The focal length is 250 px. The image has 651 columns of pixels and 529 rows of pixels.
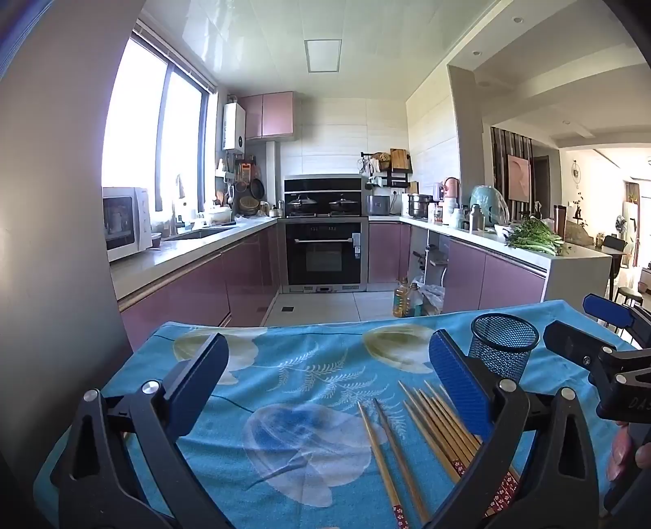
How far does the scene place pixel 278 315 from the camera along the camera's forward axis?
2110 millimetres

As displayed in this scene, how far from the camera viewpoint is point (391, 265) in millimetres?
2574

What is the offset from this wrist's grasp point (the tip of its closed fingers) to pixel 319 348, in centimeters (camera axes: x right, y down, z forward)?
(-1.3, 9.4, 23.5)

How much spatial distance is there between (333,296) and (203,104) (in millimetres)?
2392

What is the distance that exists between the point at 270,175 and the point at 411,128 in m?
1.810

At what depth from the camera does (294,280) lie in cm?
259.0

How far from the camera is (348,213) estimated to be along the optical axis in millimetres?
2587

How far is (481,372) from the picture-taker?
7.4 centimetres

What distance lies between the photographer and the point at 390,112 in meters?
2.690

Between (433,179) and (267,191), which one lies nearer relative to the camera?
(433,179)

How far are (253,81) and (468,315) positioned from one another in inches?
108.64

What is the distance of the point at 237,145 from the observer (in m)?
2.285

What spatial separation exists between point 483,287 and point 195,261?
128.0 cm

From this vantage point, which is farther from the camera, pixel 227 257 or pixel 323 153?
pixel 323 153

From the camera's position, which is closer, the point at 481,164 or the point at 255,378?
the point at 255,378

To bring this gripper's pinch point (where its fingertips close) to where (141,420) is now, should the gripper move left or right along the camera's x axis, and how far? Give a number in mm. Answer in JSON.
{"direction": "left", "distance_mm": 54}

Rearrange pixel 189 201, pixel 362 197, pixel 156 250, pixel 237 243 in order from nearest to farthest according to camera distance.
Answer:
pixel 156 250, pixel 237 243, pixel 189 201, pixel 362 197

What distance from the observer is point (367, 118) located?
2.708 meters

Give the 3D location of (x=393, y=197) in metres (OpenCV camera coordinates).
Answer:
(0.789, -0.789, 2.885)

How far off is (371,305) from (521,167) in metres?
3.221

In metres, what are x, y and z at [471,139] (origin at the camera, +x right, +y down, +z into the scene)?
(1.168, -1.009, 1.621)

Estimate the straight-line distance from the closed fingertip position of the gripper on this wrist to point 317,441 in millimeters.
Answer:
166

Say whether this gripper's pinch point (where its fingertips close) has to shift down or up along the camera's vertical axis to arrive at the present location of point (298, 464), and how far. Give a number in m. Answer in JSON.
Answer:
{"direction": "down", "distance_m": 0.154}

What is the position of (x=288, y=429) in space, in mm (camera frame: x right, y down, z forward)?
(-42, 178, 223)

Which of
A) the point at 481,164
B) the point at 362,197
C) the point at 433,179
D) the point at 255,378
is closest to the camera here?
the point at 255,378

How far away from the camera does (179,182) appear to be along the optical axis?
1.210 metres

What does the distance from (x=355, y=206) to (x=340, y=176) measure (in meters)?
0.423
